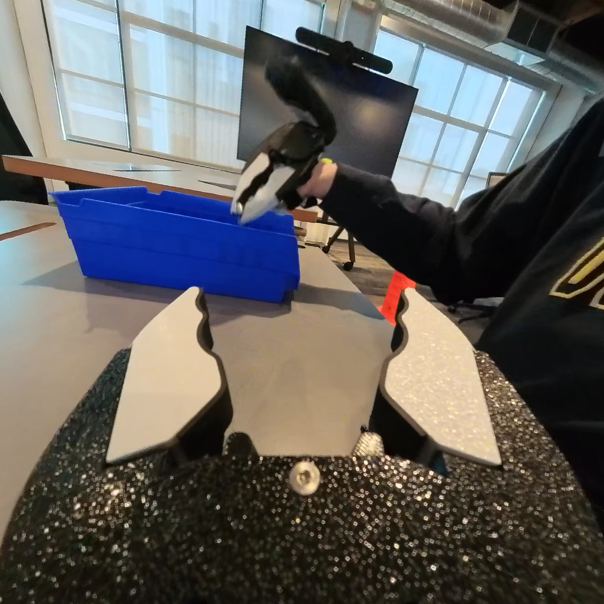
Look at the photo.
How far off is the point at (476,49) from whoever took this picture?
It's about 3.42 metres away.
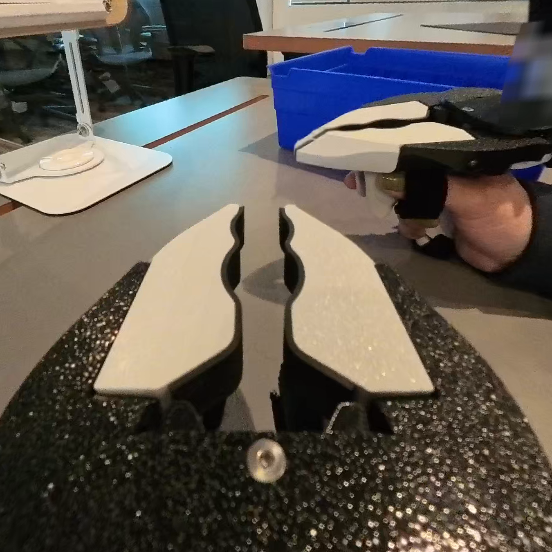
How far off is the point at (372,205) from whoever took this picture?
It's about 0.21 metres away.
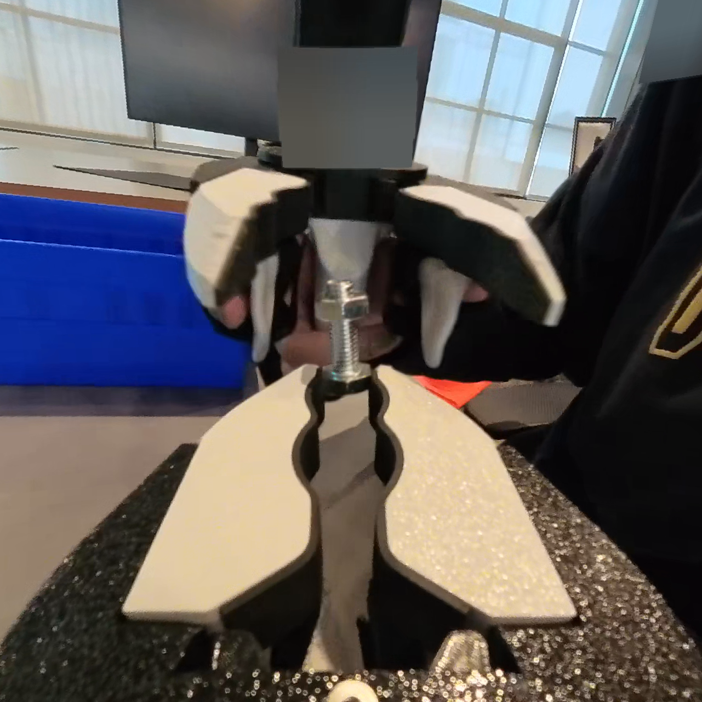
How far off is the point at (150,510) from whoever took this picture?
It's about 0.08 metres away.
